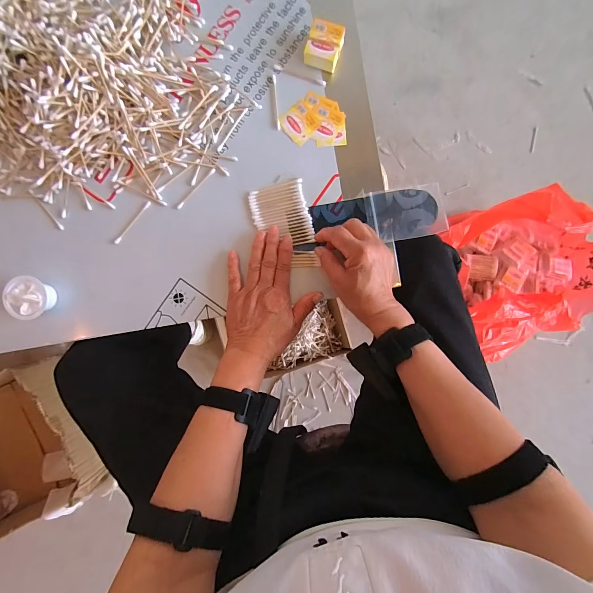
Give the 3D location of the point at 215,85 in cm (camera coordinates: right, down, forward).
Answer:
(-10.6, -27.6, 39.3)

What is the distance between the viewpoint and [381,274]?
0.340 meters

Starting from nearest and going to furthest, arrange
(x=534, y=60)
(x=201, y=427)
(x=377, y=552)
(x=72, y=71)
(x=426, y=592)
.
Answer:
(x=426, y=592) < (x=377, y=552) < (x=201, y=427) < (x=72, y=71) < (x=534, y=60)

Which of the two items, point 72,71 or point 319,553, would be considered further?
point 72,71

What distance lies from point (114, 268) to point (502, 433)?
18.57 inches

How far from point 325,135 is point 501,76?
2.591 feet

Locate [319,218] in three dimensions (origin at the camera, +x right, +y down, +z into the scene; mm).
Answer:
(31, -103, 400)

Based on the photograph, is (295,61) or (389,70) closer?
(295,61)

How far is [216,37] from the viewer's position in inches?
15.82

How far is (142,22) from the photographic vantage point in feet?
1.237

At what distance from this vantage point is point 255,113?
0.399 m

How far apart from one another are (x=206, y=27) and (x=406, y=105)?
2.117 feet

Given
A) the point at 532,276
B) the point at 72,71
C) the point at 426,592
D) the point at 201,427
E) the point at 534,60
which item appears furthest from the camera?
the point at 534,60

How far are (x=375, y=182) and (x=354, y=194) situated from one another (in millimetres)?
32

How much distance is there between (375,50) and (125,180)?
842 millimetres

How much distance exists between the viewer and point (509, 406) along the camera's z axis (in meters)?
0.819

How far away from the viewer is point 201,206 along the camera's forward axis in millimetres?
400

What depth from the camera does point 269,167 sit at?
40.1 centimetres

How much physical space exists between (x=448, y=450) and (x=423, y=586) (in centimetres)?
14.0

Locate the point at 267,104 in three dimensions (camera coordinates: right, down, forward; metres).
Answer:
(-0.039, -0.254, 0.400)

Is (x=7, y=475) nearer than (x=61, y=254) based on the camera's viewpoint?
No

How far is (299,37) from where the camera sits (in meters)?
0.400

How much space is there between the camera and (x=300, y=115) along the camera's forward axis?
1.305ft
